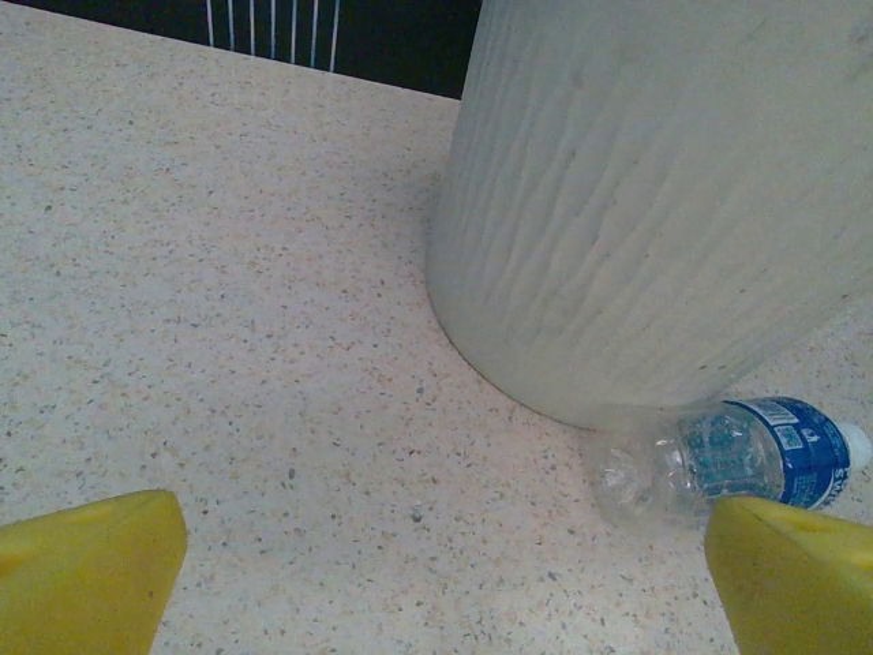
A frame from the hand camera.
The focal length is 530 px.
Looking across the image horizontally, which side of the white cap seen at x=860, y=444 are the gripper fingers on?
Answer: left
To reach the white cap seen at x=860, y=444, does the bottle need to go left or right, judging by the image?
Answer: right
